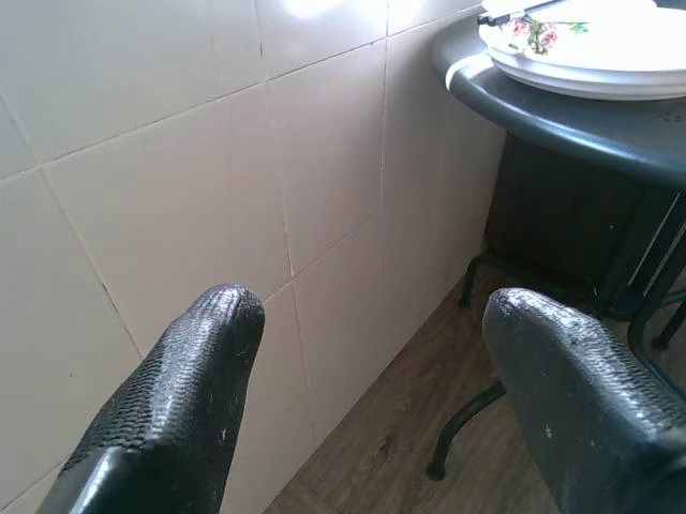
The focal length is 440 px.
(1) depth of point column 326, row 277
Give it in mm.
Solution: Approximately 610 mm.
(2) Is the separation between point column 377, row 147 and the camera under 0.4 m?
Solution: No.
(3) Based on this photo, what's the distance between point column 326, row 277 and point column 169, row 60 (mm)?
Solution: Approximately 352 mm.
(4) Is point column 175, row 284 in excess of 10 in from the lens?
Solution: Yes.
